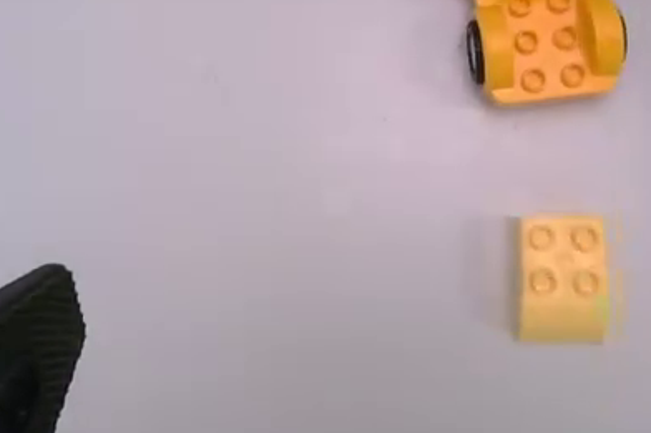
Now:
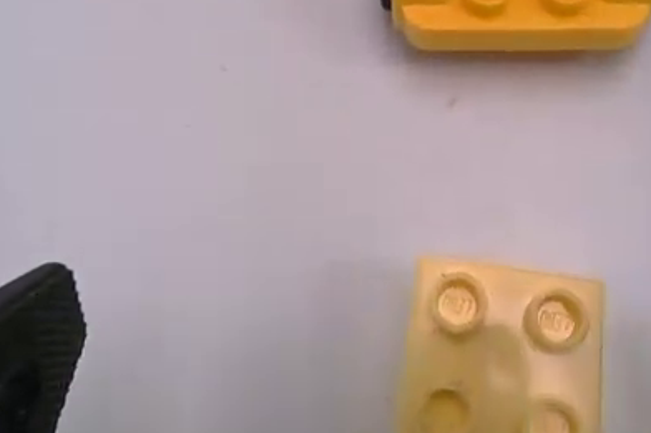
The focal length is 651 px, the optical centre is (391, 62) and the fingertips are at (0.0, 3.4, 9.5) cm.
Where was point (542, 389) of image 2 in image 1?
[582, 266]
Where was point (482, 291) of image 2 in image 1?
[552, 231]
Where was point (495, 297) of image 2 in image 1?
[558, 233]
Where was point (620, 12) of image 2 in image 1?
[602, 81]
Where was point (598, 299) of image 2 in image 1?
[602, 226]
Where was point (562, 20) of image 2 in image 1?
[572, 89]
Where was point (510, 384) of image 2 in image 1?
[568, 266]
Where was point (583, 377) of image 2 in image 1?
[599, 259]
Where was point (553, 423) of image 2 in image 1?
[588, 280]
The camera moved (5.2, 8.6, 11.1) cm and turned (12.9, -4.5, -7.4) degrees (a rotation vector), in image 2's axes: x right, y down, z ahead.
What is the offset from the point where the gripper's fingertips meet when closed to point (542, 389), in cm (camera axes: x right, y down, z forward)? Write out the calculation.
Same point in image 1: (582, 266)
Lens distortion: small
With the camera's turn undone = (582, 266) rotated by (-12.9, 4.5, 7.4) degrees = (622, 482)
Parallax in y = 482 - 389 = 93 px
Pixels from centre = 482 - 62 = 420 px
Depth = (focal length × move down - pixels from centre × move ahead) / parallax = (651 × 8.6 - 420 × 11.1) / 93 = (5598.6 - 4662) / 93 = 936.6 / 93 = 10.1 cm
Right of the camera = (x - centre x) × depth / focal length = (542 - 391) × 10.1 / 651 = 2.3 cm
Down from the camera = (y - centre y) × depth / focal length = (389 - 62) × 10.1 / 651 = 5.1 cm
From the fingertips = (right, down, depth) - fingertips = (2.3, 5.1, 10.1) - (0.0, 3.4, 9.5) = (2.3, 1.7, 0.6) cm
Is that point where the fingertips would close? no
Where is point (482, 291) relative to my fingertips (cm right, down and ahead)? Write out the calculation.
Same point in image 1: (552, 231)
Lens distortion: small
With the camera's turn undone = (552, 231) rotated by (-12.9, 4.5, 7.4) degrees = (590, 432)
Parallax in y = 432 - 291 = 141 px
Pixels from centre = 432 - 62 = 370 px
Depth = (focal length × move down - pixels from centre × move ahead) / parallax = (651 × 8.6 - 370 × 11.1) / 141 = (5598.6 - 4107) / 141 = 1491.6 / 141 = 10.6 cm
Right of the camera = (x - centre x) × depth / focal length = (482 - 391) × 10.6 / 651 = 1.5 cm
Down from the camera = (y - centre y) × depth / focal length = (291 - 62) × 10.6 / 651 = 3.7 cm
From the fingertips = (right, down, depth) - fingertips = (1.5, 3.7, 10.6) - (0.0, 3.4, 9.5) = (1.5, 0.3, 1.1) cm
Is that point where the fingertips would close? maybe
